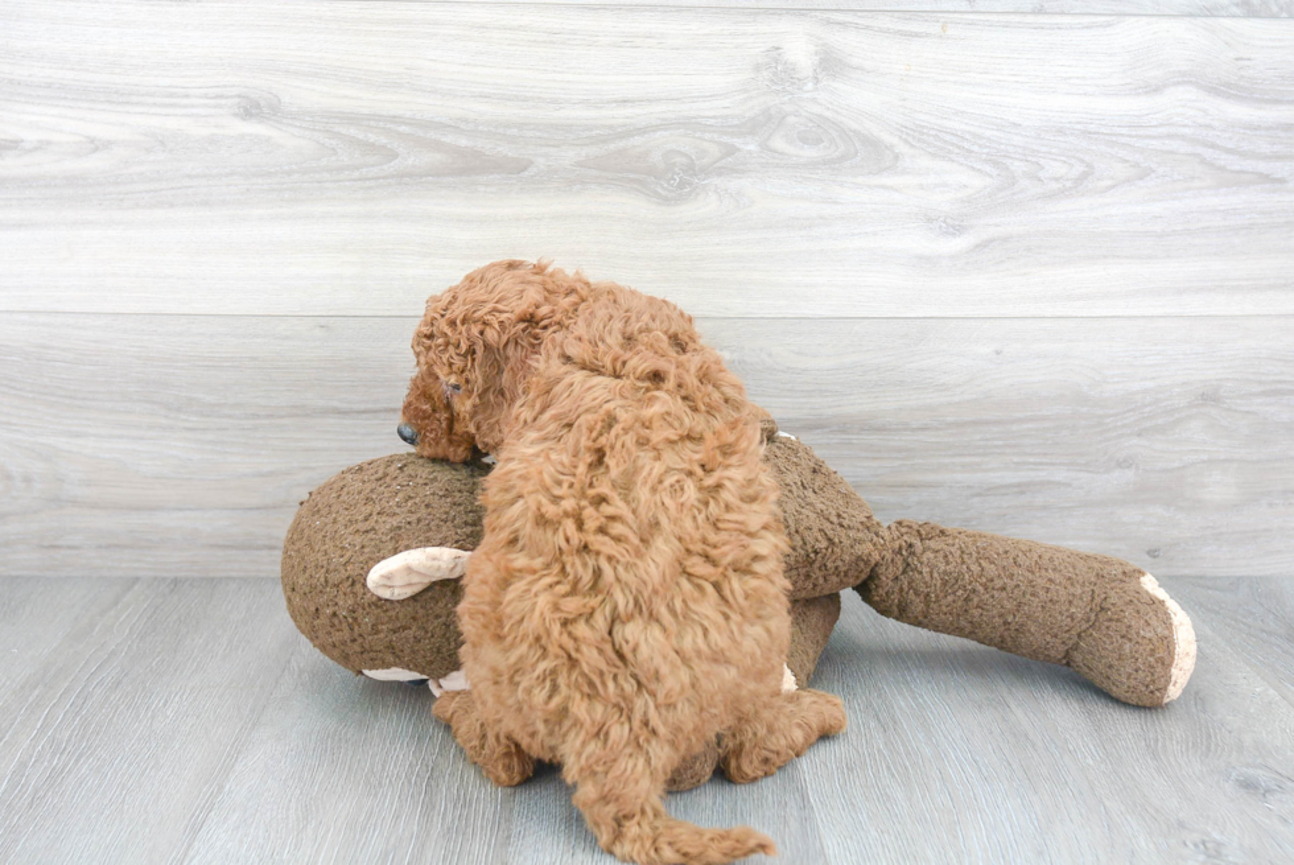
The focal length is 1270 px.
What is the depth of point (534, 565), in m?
0.595
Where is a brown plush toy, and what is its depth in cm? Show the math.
Location: (837, 540)
Opposite edges: (283, 553), (1187, 620)
Apparent size = √((1187 − 283)² + (620 − 553)²) = 906 px
True size ≈ 52.0 cm
Distance from the camera = focal length × true size ÷ apparent size = 1270 × 52.0 ÷ 906 = 72.9 cm
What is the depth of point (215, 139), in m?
0.852
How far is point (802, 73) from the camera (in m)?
0.848
